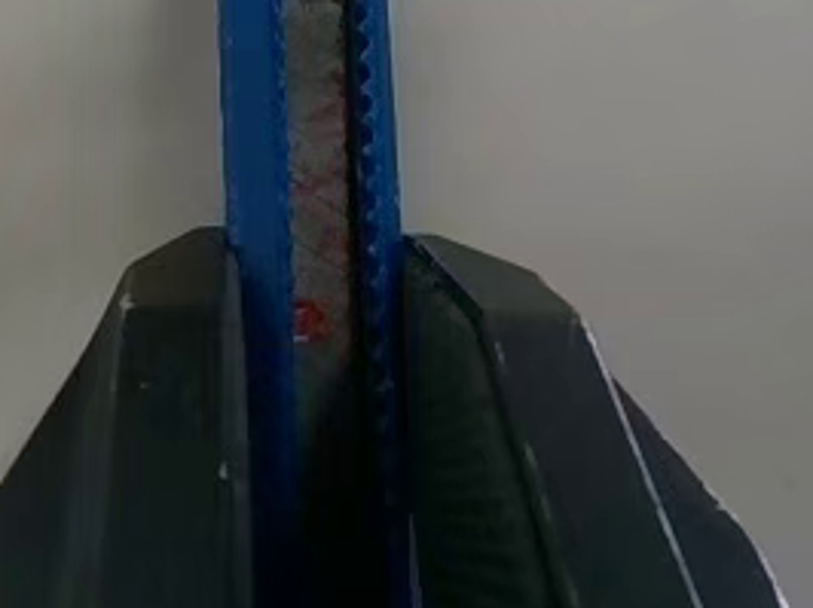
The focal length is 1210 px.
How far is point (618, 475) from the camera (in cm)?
6.6
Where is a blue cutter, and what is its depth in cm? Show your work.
Position in the image: (310, 74)
Endpoints: (225, 165), (396, 157)
Size in the image = sqrt((396 - 225)^2 + (165 - 157)^2) = 171 px
True size: about 1.4 cm
Distance from the camera = focal length * true size / size in the image = 1210 * 1.4 / 171 = 9.9 cm
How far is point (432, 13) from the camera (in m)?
0.112
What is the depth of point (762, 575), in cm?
6.2
